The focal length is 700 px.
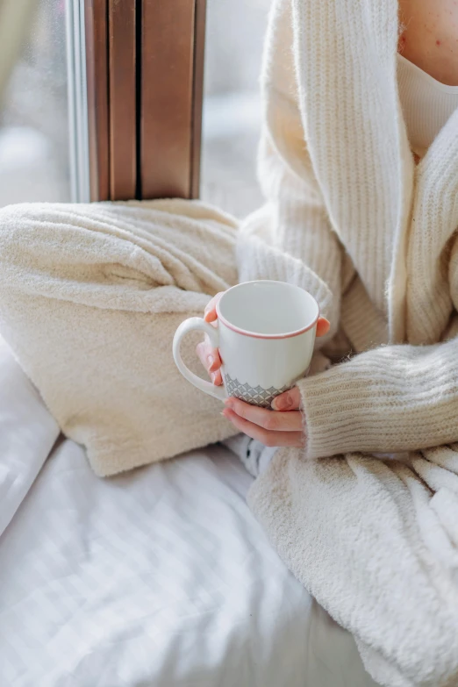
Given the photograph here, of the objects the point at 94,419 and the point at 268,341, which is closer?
the point at 268,341

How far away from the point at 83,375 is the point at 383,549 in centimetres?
41

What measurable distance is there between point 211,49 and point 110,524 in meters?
0.68

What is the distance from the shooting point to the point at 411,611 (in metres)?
0.62

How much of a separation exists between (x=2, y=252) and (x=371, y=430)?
17.9 inches

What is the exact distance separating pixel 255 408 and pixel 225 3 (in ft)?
2.02

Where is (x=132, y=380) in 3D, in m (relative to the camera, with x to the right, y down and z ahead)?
(-0.12, 0.05, 0.86)

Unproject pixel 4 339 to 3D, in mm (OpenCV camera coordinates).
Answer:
(-277, -4, 862)

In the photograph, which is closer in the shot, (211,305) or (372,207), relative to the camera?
(211,305)

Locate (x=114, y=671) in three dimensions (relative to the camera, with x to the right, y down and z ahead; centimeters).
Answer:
(-10, 30, 63)

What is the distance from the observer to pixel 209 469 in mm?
875

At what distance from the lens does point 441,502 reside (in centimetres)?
67

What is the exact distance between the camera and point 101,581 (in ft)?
2.35

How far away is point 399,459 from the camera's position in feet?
2.59

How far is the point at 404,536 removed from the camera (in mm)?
656

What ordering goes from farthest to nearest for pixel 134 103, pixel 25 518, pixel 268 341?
pixel 134 103, pixel 25 518, pixel 268 341

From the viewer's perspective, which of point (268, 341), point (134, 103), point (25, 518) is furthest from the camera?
point (134, 103)

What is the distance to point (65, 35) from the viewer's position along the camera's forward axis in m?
0.88

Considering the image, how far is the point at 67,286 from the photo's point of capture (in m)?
0.80

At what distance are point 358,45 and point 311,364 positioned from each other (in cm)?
38

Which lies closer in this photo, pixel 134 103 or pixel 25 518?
pixel 25 518

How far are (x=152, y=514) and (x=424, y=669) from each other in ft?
1.11

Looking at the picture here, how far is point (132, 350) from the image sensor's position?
837 mm
